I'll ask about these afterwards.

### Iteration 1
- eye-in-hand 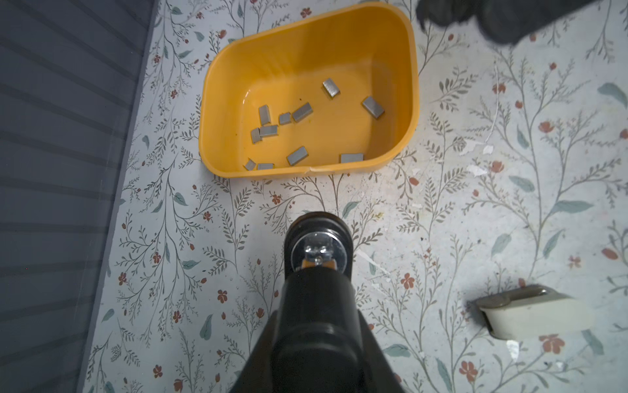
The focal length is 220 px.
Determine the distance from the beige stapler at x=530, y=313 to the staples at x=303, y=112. That's roughly 11.6 inches.
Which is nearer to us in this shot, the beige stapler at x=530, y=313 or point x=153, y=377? That's the beige stapler at x=530, y=313.
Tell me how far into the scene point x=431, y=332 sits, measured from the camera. 8.8 inches or so.

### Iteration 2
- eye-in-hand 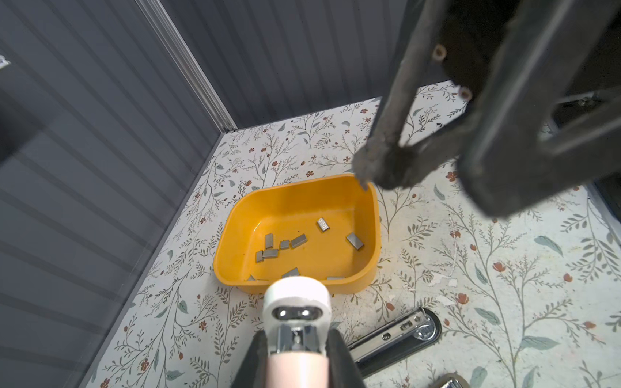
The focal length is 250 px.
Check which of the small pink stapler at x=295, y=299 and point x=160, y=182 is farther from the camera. Point x=160, y=182 is deeper.
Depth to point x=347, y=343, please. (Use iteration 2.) The depth is 11.8 inches.

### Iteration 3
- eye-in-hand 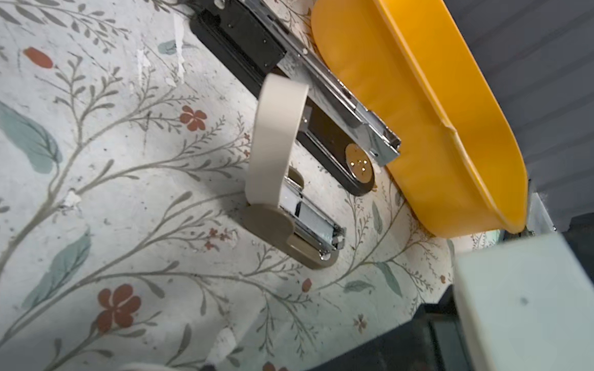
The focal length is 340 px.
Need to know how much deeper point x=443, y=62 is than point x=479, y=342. About 11.5 inches further away.
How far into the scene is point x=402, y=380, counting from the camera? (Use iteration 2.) Estimated at 10.3 inches.
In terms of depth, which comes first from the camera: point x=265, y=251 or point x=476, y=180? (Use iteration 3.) The nearer one is point x=265, y=251.
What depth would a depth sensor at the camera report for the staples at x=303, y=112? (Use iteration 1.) Approximately 11.6 inches.
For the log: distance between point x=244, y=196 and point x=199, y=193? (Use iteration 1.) 3.2 inches or so.
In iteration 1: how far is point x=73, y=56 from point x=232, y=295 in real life Roughly 17.5 inches in a straight line.
